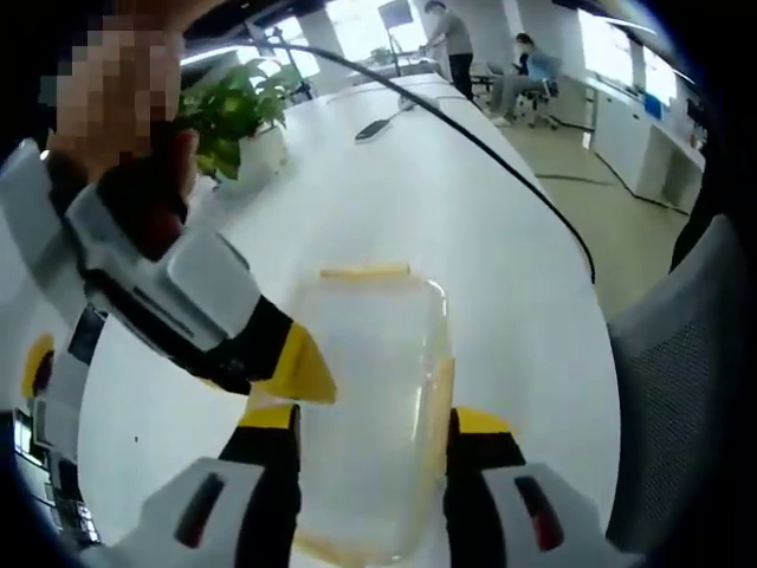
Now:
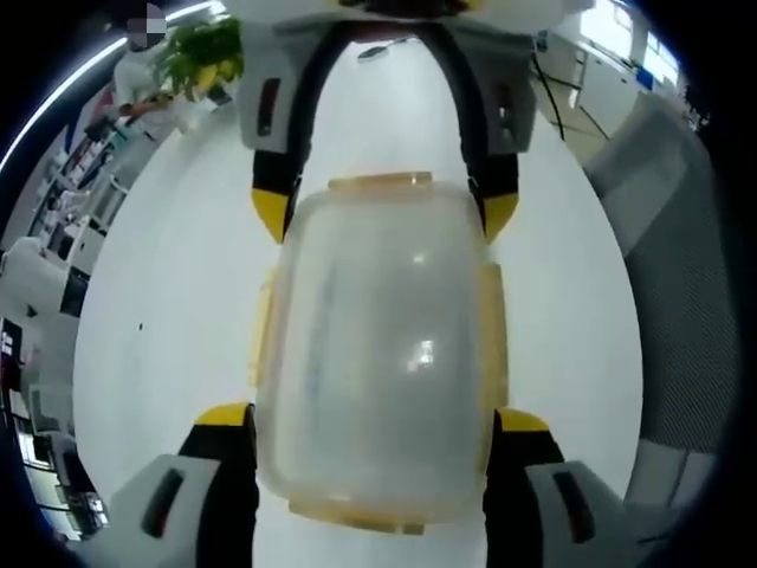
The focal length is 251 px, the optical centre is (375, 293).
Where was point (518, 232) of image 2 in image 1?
hidden
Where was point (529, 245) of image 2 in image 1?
hidden
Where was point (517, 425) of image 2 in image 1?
on the gripper
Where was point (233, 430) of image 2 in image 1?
on the gripper
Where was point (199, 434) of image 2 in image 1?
on the gripper
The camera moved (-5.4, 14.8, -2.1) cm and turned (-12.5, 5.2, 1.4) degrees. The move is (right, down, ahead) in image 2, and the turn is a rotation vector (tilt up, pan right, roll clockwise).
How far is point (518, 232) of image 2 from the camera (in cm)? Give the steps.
Match in image 1: hidden, so can't triangulate
Depth ~ 18.6 cm
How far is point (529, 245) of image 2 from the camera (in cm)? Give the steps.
Match in image 1: hidden, so can't triangulate
Depth ~ 18.0 cm
